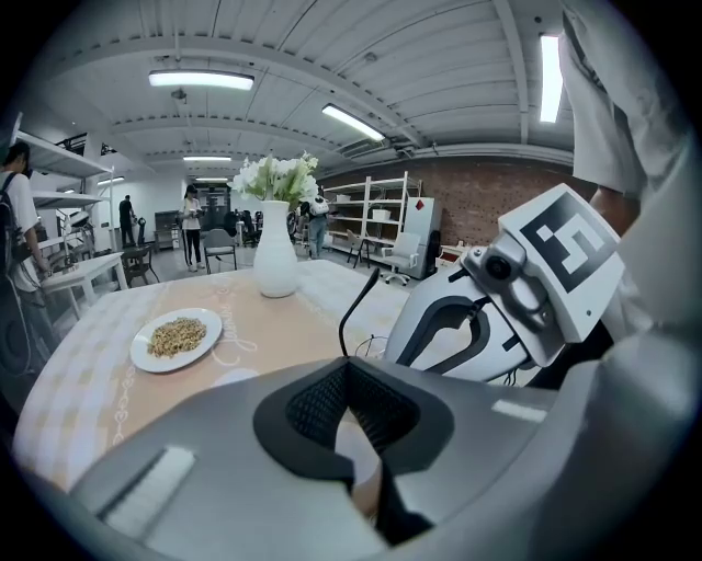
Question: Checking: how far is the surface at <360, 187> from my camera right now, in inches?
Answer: ~153 in

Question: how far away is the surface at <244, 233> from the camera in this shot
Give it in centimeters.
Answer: ~465 cm

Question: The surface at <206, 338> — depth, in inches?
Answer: ~8 in

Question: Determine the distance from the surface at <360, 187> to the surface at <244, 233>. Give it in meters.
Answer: ~3.76 m

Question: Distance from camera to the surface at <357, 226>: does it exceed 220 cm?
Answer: yes

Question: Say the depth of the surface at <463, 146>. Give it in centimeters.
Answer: ~210 cm

